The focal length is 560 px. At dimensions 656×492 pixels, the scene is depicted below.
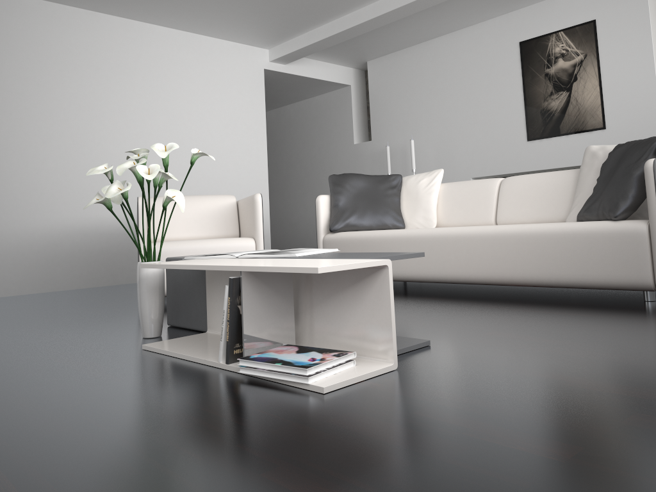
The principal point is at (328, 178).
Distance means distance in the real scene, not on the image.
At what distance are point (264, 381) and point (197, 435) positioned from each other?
41cm

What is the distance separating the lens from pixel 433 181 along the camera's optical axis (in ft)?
13.5

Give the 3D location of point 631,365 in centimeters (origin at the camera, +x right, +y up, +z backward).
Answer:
(83, -51, -154)

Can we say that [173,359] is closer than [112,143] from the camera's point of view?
Yes

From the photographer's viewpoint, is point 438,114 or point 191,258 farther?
point 438,114

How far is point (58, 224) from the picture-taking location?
4788 millimetres

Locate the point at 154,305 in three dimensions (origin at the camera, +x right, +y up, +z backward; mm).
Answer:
(-714, -524, -2315)

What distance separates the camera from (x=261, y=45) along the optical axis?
634cm

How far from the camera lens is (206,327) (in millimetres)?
2368

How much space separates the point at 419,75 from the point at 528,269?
3978 mm

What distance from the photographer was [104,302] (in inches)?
147

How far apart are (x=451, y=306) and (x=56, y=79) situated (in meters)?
3.94

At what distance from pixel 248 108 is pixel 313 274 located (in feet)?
15.1

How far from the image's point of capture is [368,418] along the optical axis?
4.01ft

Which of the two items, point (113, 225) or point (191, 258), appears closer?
point (191, 258)

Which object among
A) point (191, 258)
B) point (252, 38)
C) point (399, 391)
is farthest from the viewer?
point (252, 38)

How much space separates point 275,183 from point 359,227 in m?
4.66

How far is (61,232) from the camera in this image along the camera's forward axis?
4800mm

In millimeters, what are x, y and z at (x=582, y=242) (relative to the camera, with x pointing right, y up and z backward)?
(1245, -314, -2757)

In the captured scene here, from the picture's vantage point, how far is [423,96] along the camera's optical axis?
6509 millimetres

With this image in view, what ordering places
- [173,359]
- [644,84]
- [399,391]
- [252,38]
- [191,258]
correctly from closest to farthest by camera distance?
[399,391], [173,359], [191,258], [644,84], [252,38]

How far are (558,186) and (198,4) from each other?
138 inches

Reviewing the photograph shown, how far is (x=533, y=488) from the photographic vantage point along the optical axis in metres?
0.87
